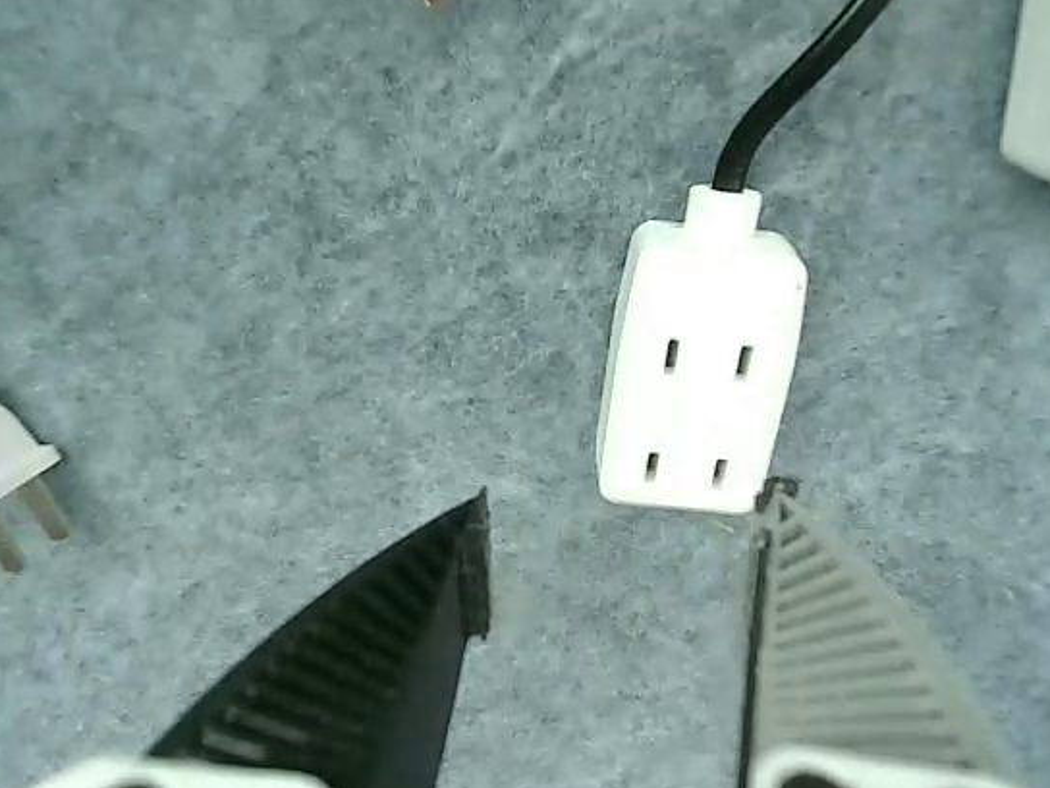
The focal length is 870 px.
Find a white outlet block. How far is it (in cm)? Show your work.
Location: (703, 369)
Edge pixels: (681, 508), (725, 194)
Size in pixels = sqrt((725 - 681)**2 + (508 - 194)**2) = 317 px
Real size ~ 5.5 cm
Distance = focal length * real size / size in pixels = 870 * 5.5 / 317 = 15.1 cm
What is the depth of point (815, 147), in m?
0.144
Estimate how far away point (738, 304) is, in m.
0.139
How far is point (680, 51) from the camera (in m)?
0.138
